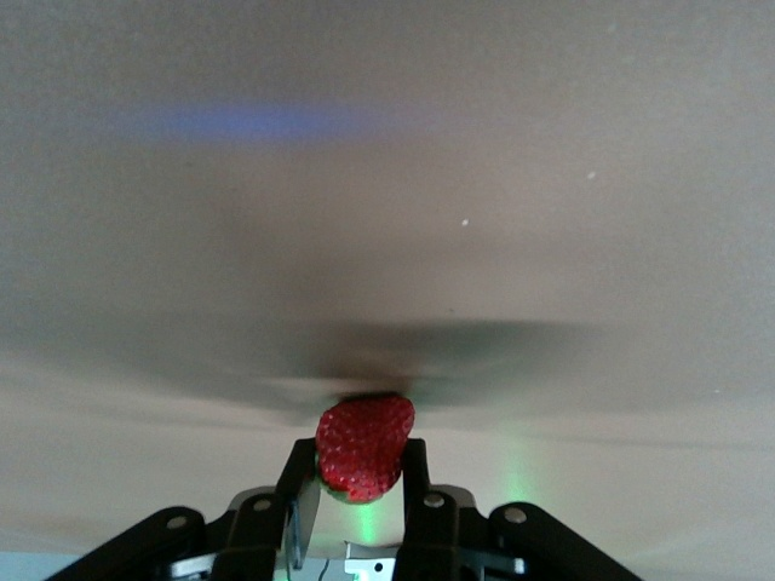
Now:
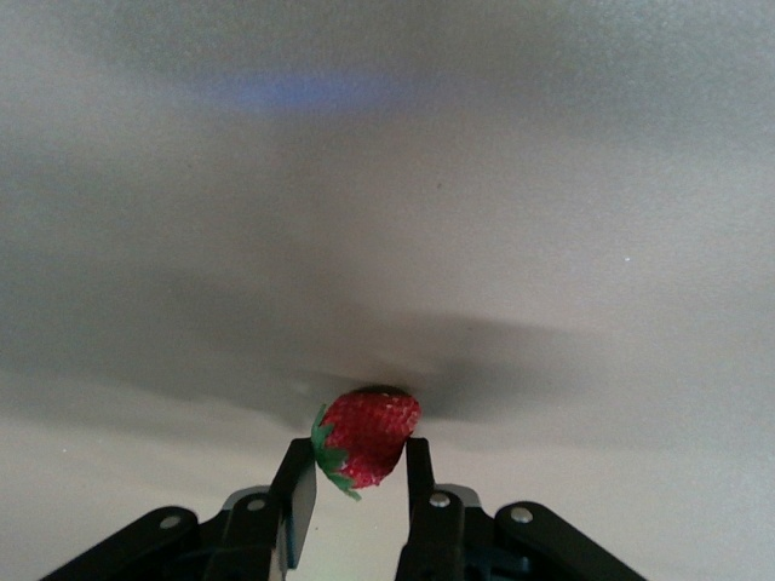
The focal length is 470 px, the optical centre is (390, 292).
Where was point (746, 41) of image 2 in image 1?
out of view
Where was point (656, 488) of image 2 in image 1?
out of view
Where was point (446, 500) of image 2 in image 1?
on the gripper
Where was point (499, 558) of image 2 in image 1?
on the gripper
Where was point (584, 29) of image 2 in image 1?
out of view
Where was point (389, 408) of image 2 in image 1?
moved
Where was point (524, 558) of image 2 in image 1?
on the gripper
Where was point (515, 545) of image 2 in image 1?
on the gripper
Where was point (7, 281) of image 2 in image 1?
out of view
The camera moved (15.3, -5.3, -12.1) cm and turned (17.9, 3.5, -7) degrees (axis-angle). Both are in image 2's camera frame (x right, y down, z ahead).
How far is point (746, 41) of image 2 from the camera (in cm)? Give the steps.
Same point in image 1: out of view, so can't triangulate
Estimated depth ≈ 9.2 cm
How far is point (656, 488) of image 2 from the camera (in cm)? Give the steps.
Same point in image 1: out of view, so can't triangulate
Estimated depth ≈ 17.9 cm
